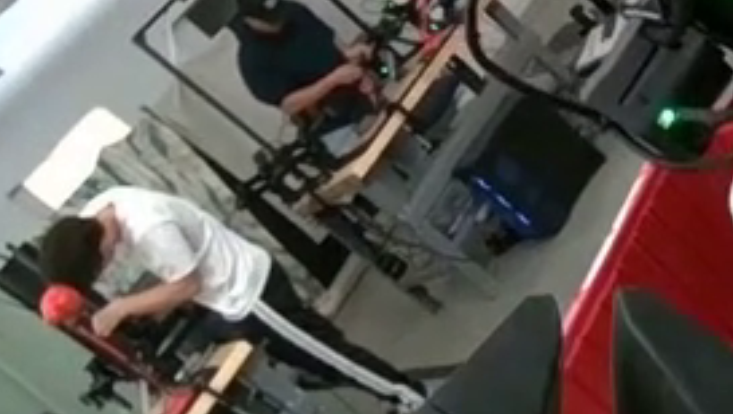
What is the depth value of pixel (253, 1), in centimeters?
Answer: Depth: 388.7 cm.
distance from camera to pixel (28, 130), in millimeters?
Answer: Estimated at 4457 mm.
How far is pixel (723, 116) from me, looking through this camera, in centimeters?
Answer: I'd estimate 45.6 cm.
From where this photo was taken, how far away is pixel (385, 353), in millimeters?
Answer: Roughly 4086 mm from the viewpoint.
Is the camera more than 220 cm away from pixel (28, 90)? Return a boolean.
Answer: true
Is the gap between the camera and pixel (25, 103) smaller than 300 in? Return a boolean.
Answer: true
